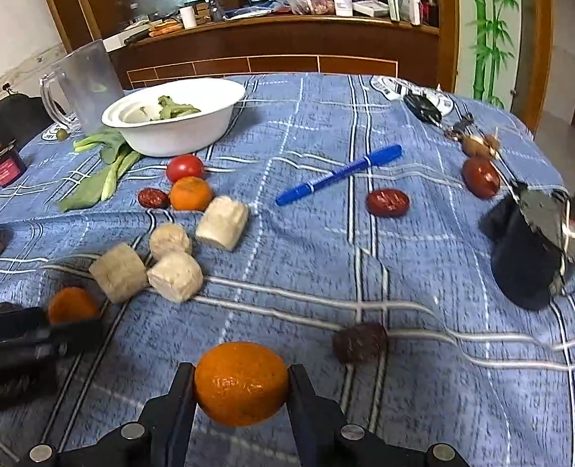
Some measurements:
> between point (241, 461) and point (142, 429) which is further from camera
Point (241, 461).
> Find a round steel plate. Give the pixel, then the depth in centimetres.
Not in the image.
